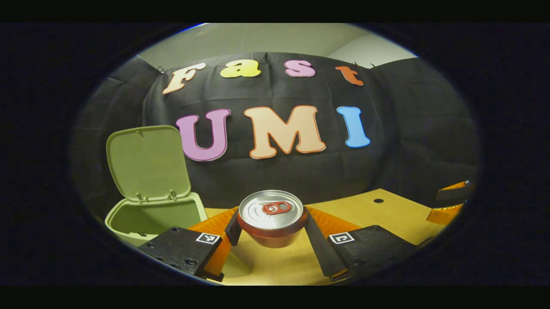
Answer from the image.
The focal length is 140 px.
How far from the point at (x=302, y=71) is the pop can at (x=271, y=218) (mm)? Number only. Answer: 835
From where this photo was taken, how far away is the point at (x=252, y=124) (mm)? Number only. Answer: 598
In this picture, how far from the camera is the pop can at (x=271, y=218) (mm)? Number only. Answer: 113
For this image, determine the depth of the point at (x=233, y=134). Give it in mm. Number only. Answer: 596
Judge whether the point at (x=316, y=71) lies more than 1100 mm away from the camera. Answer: No
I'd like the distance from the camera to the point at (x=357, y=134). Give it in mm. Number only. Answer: 651
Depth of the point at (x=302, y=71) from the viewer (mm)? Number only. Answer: 640
